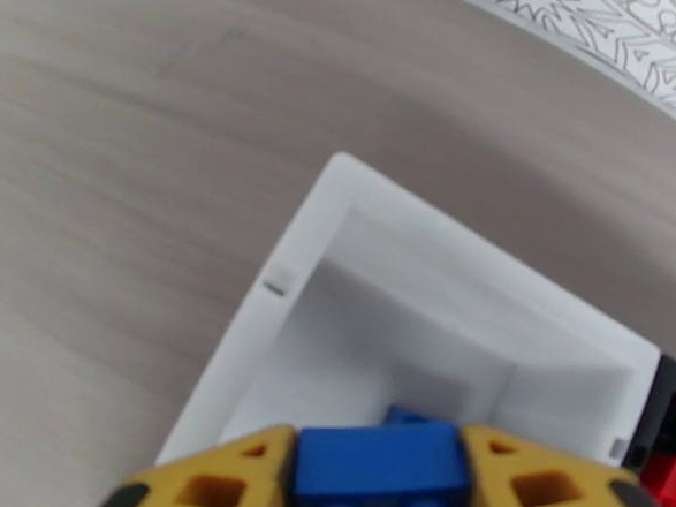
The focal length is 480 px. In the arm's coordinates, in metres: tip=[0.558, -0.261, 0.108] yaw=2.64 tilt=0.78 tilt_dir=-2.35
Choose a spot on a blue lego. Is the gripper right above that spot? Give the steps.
Blue lego: pixel (379, 477)
Going straight down, the gripper lands at: (380, 447)
Offset right in the image ≈ -0.006 m
Offset up in the image ≈ -0.002 m
Image right, in the arm's axes = (cos(yaw), sin(yaw)) = (cos(2.64), sin(2.64)) = (-0.877, 0.481)
Image up, in the arm's axes = (-sin(yaw), cos(yaw)) = (-0.481, -0.877)
Move = offset right × image right + offset up × image up = -0.006 × (-0.877, 0.481) + (-0.002) × (-0.481, -0.877) = (0.006, -0.001) m
Goal = tip + move = (0.558, -0.261) + (0.006, -0.001) = (0.564, -0.262) m
Length of the move = √(0.006² + (-0.001)²) = 0.006 m
Lined up (within 0.02 m)? 0.006 < 0.02, so yes
